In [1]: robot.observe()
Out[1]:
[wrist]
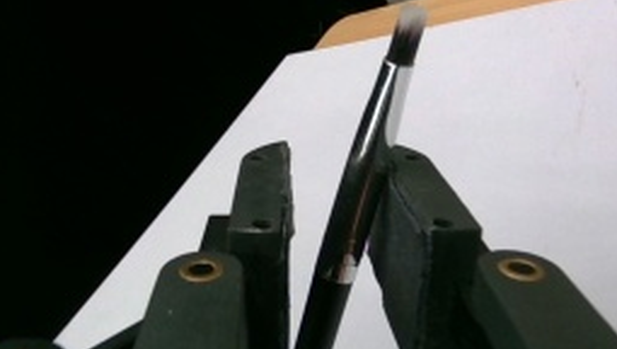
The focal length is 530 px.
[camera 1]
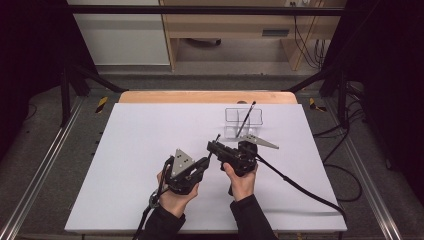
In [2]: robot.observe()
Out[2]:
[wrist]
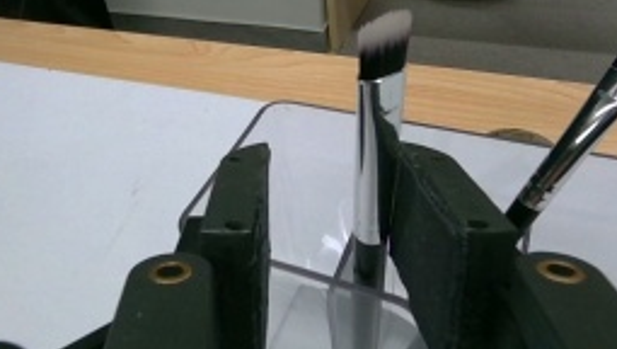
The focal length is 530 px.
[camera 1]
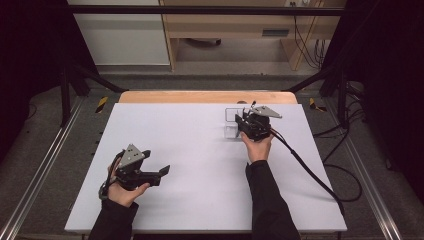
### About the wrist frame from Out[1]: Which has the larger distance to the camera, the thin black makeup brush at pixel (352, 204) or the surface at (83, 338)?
surface at (83, 338)

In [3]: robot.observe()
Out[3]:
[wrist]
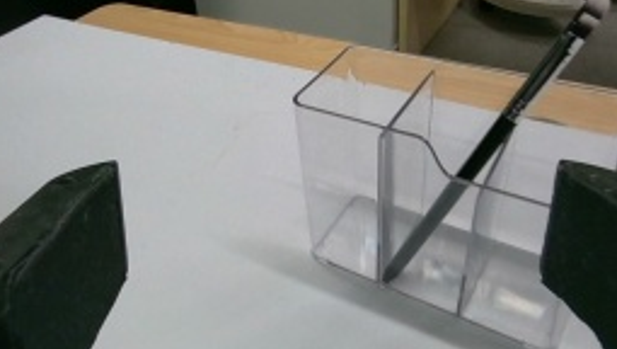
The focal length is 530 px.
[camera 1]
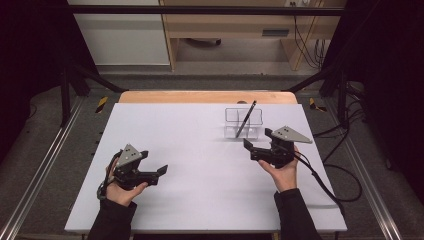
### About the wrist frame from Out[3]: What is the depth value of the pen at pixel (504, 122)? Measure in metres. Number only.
0.227

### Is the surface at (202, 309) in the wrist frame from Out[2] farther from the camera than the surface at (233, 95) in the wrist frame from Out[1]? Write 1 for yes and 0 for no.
0

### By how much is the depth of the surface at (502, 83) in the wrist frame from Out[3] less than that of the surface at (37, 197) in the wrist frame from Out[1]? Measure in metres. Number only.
0.926

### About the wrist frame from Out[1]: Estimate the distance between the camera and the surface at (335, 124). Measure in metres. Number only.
0.455

